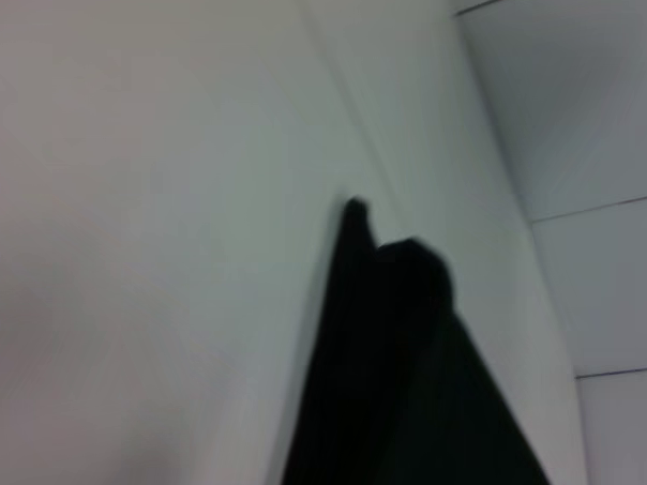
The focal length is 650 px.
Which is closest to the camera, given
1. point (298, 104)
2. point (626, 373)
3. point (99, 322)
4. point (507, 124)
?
point (99, 322)

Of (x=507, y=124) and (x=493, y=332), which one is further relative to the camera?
(x=507, y=124)

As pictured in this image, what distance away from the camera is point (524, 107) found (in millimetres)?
966

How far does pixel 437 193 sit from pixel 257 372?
0.403 metres

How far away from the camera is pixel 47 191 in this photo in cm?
17.7

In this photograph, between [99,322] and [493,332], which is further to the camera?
[493,332]

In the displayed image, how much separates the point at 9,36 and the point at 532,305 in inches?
37.24

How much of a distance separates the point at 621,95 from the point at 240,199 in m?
0.822

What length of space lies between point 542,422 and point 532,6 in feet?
1.807

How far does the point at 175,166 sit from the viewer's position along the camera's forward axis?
0.237 meters

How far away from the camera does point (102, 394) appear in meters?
0.177

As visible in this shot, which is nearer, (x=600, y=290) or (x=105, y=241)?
(x=105, y=241)

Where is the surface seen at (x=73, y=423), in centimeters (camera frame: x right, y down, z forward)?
(-6.3, 4.6, 16.5)

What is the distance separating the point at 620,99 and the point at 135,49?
86.7 cm

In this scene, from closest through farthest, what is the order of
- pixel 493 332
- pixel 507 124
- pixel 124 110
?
pixel 124 110 → pixel 493 332 → pixel 507 124

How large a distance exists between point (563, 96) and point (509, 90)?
0.253ft

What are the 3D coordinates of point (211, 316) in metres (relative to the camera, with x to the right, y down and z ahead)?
(-0.040, 0.027, 0.233)

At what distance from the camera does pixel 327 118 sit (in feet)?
1.318

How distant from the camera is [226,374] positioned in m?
0.233

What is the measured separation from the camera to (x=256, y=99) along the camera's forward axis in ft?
1.037

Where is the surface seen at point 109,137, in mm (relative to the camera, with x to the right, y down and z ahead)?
(-67, -33, 207)

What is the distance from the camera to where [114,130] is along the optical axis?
8.25 inches

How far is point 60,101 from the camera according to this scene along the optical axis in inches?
7.46
